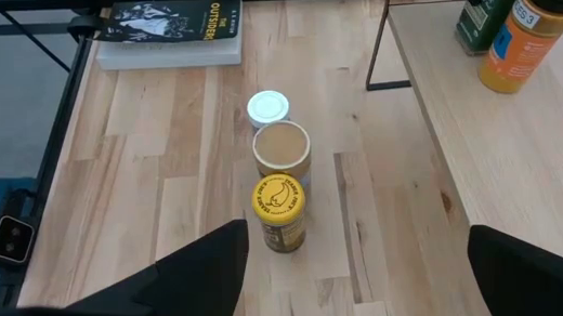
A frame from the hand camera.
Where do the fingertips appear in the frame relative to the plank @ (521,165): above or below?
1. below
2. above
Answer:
1
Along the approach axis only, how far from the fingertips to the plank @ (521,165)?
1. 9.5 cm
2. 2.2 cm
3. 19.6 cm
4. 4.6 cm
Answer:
3
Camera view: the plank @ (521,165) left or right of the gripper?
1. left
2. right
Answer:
2
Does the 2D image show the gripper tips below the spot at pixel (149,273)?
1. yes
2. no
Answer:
2
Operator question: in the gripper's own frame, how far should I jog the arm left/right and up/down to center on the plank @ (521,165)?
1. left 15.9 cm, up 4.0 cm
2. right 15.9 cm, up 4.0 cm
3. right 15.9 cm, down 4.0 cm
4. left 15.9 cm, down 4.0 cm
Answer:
3
